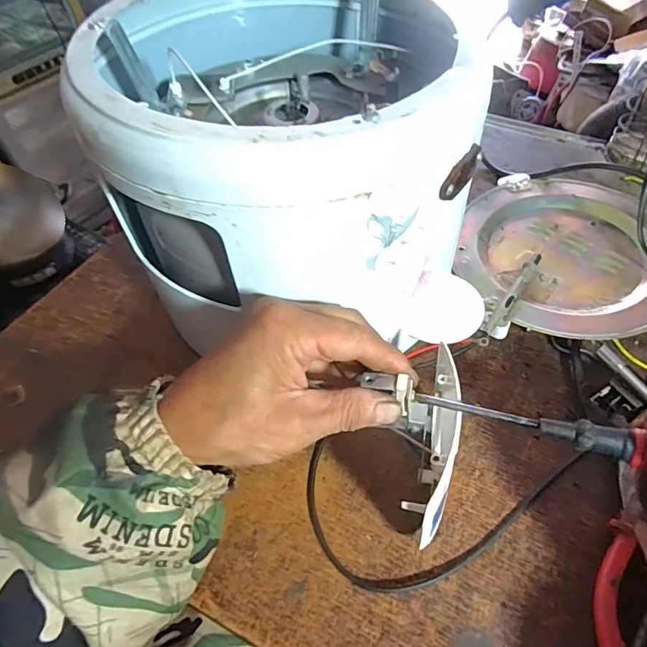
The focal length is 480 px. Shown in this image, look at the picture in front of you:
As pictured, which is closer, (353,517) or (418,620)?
(418,620)

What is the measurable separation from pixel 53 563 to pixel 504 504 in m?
0.261

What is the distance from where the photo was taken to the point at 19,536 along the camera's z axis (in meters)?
0.228

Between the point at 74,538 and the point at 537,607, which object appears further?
the point at 537,607

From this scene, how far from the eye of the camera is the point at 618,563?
0.272 metres

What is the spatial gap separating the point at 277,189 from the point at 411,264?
0.357 ft

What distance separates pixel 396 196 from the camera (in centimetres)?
25.1

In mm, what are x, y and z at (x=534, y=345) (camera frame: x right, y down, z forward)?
(179, 18, 389)

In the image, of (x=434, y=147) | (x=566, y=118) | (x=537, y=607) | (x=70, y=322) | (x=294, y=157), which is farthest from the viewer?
(x=566, y=118)

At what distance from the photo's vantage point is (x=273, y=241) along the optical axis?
0.259 m

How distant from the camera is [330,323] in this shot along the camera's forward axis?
245 mm

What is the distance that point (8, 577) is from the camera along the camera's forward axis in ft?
0.833

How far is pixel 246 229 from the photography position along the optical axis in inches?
9.92

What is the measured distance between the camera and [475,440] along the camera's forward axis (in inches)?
13.45

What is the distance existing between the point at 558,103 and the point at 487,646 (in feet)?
6.554

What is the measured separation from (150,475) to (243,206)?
138 mm

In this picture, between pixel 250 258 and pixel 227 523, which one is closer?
pixel 250 258

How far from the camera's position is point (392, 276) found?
30.1cm

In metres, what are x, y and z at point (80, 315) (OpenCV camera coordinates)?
(-0.209, -0.007, 0.435)

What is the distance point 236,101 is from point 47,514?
30.7 cm

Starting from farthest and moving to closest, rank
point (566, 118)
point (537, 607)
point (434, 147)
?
point (566, 118) > point (537, 607) > point (434, 147)

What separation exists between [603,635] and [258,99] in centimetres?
43.4

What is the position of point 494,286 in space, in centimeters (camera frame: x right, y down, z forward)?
(15.2, -3.3, 41.1)
